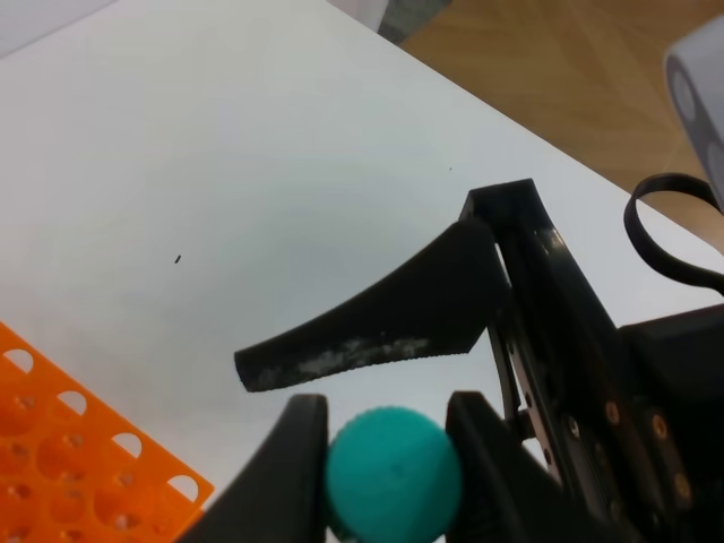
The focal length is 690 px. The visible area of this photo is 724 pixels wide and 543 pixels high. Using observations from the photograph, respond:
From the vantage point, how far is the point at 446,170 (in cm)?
53.5

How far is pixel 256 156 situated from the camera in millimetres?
507

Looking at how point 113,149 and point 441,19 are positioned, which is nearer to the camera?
point 113,149

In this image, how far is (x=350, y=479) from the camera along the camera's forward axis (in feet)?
0.31

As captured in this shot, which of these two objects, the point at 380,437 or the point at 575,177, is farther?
the point at 575,177

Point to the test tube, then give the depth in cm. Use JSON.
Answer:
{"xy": [394, 475], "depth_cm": 9.5}

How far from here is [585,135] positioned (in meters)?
1.31

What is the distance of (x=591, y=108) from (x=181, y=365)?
45.83 inches

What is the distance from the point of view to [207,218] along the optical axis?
0.47 m

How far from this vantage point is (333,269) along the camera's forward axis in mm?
461

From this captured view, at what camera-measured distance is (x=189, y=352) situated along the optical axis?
1.339ft

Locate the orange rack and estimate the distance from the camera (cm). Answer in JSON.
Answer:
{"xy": [67, 463], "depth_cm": 33.2}

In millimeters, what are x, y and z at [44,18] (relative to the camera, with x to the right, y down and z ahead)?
(-243, -190, 534)

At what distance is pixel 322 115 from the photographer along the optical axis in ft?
1.79

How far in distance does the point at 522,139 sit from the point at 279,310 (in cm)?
26.7

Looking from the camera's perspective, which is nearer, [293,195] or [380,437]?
[380,437]

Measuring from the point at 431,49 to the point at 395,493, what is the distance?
4.463 ft

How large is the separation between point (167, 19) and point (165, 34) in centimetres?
1.9

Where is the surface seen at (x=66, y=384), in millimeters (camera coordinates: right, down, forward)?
(-154, 62, 363)
